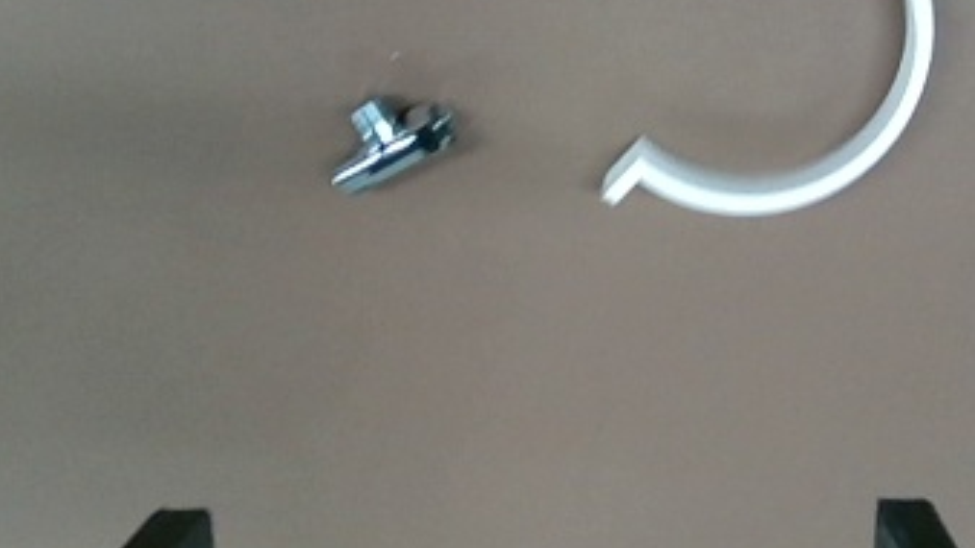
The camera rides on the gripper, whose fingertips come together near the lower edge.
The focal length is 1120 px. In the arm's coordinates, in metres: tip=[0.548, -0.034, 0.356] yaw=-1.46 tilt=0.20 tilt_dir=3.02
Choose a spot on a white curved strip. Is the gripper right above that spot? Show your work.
White curved strip: pixel (716, 194)
Going straight down, the gripper lands at: (634, 22)
Error right in the picture ~ 0.037 m
Error up in the picture ~ -0.077 m
Picture right, in the arm's axes = (cos(yaw), sin(yaw)) = (cos(-1.46), sin(-1.46)) = (0.111, -0.994)
Picture up, in the arm's axes = (-sin(yaw), cos(yaw)) = (0.994, 0.111)
Move = error right * picture right + error up * picture up = 0.037 * (0.111, -0.994) + (-0.077) * (0.994, 0.111) = (-0.072, -0.045) m
Target = tip + move = (0.548, -0.034) + (-0.072, -0.045) = (0.476, -0.079) m
Distance to move = sqrt((-0.072)**2 + (-0.045)**2) = 0.085 m
Lined up (within 0.02 m)? 0.085 >= 0.02, so no
